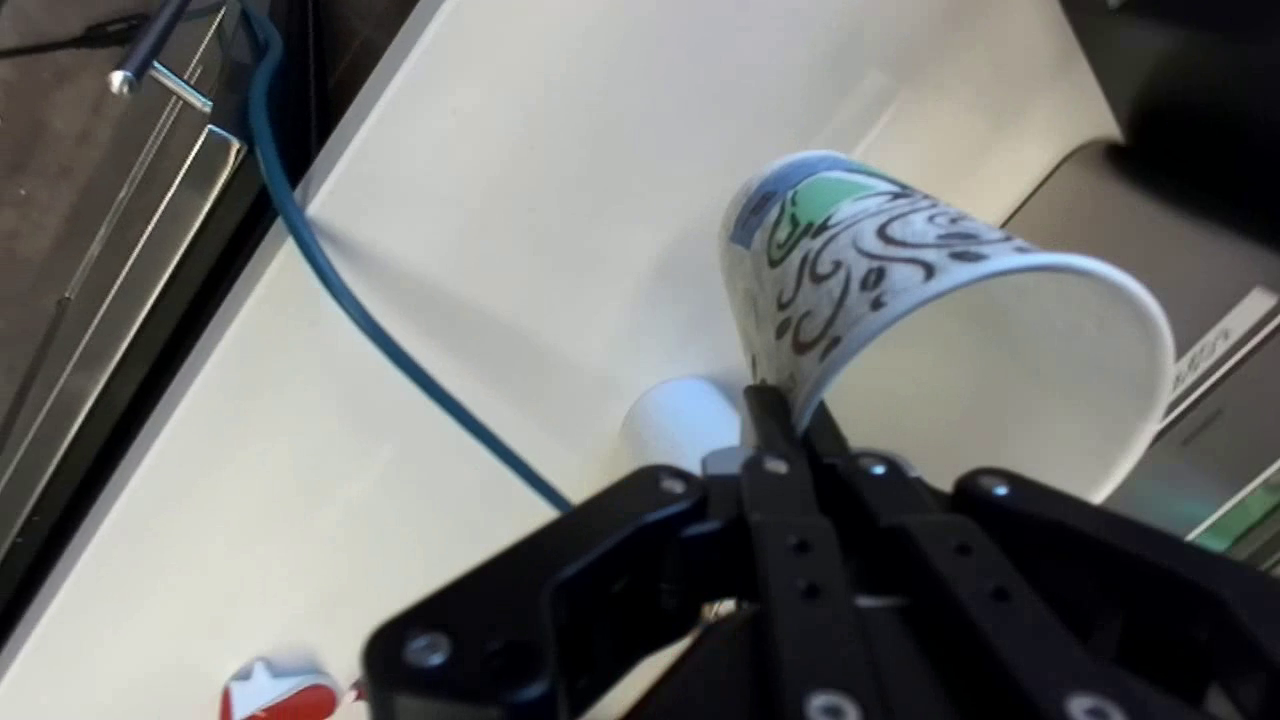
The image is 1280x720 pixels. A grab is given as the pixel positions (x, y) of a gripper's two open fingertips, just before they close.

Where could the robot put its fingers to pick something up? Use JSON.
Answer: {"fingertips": [[360, 370], [477, 342]]}

